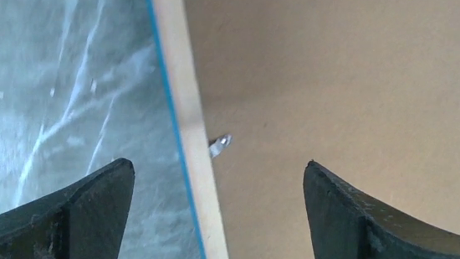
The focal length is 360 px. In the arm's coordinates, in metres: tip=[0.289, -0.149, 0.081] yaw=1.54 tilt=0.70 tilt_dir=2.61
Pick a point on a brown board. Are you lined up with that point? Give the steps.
Brown board: at (391, 54)
Where the gripper would land if lowered straight down: (179, 125)
Error right in the picture ≈ 0.144 m
Error up in the picture ≈ 0.036 m
Picture right, in the arm's axes = (cos(yaw), sin(yaw)) = (cos(1.54), sin(1.54)) = (0.031, 1.000)
Picture up, in the arm's axes = (-sin(yaw), cos(yaw)) = (-1.000, 0.031)
Move = error right × picture right + error up × picture up = 0.144 × (0.031, 1.000) + 0.036 × (-1.000, 0.031) = (-0.032, 0.145) m
New position = tip + move = (0.289, -0.149) + (-0.032, 0.145) = (0.257, -0.004) m
Distance to move = √((-0.032)² + 0.145²) = 0.148 m
Lined up (within 0.02 m)? 0.148 ≥ 0.02, so no
